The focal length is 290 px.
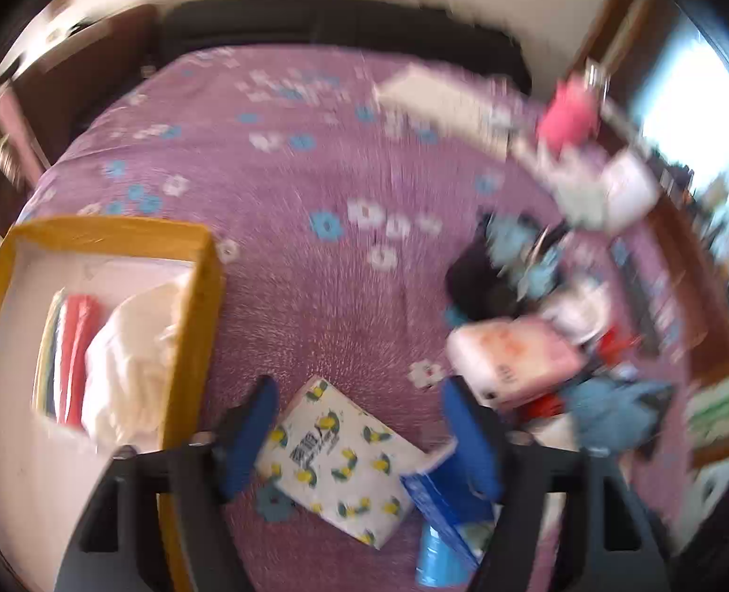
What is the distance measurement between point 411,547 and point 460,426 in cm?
10.0

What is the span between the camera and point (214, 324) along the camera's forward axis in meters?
0.15

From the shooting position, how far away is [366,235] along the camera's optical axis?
19.8 cm

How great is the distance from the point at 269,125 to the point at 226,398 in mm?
248

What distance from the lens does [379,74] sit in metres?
0.35

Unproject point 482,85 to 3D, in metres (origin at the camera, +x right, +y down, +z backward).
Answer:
(0.219, -0.391, -0.397)

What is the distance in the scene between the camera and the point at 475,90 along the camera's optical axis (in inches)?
14.78

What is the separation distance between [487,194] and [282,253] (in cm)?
19.6

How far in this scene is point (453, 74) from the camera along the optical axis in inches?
15.34

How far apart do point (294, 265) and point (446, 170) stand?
0.575ft

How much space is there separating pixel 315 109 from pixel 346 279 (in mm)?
219

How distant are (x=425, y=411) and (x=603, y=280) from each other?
252 mm

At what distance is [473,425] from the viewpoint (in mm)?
79

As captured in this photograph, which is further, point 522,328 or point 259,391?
point 522,328

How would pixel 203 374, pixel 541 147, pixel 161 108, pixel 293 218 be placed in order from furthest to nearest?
pixel 541 147, pixel 161 108, pixel 293 218, pixel 203 374

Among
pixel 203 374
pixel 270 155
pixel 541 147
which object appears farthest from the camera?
pixel 541 147

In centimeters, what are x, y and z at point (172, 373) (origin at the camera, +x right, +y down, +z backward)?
(-8.0, 3.2, -9.8)

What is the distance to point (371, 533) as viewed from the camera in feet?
0.38

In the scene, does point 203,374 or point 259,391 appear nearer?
point 259,391

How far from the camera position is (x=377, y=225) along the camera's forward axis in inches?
8.00

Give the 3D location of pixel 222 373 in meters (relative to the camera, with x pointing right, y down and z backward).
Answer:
(-0.077, 0.042, -0.141)

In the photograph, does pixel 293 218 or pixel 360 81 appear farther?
pixel 360 81

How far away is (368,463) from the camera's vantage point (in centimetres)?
13.3
